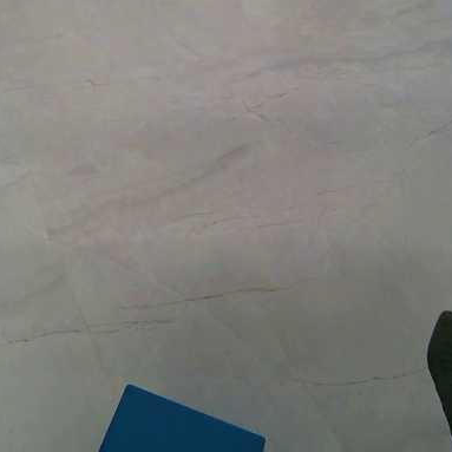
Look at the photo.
Q1. How far away from the viewer does the small blue block sit?
A) 19.4 centimetres
B) 32.1 centimetres
C) 11.7 centimetres
A1. C

Q2. Lateral shift needed to align the end effector with the small blue block in cm?
A2. left: 1.4 centimetres

